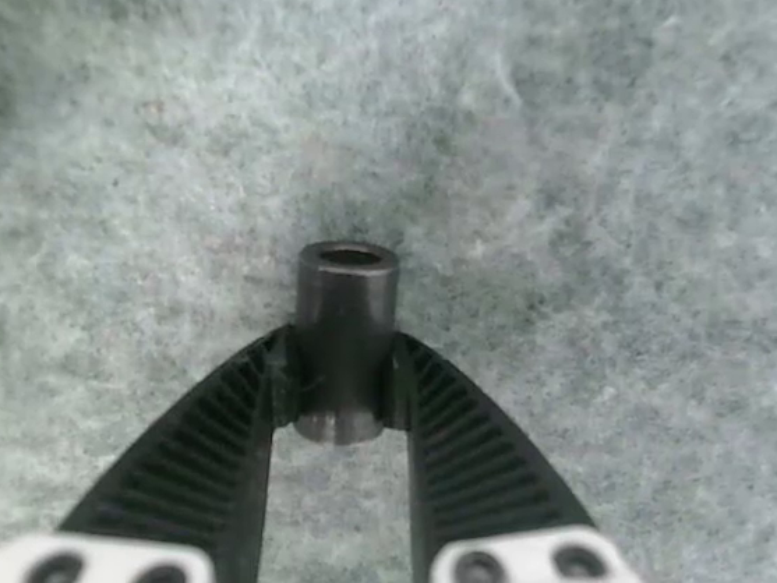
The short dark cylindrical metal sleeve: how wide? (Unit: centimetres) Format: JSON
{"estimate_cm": 1.8}

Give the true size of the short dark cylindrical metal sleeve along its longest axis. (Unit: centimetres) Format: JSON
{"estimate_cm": 3.8}

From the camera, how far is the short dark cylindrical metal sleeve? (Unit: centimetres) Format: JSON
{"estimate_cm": 11.0}

